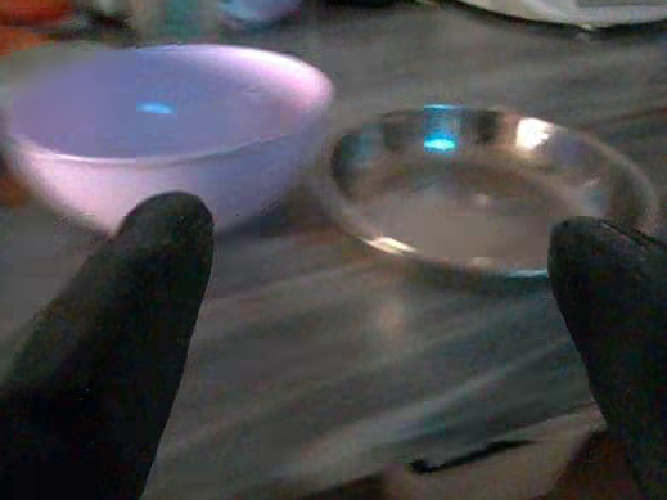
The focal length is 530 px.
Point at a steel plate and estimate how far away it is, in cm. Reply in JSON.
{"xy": [483, 189], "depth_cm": 27.0}
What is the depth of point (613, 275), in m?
0.082
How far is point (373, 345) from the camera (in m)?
0.195
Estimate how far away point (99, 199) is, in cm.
20.4
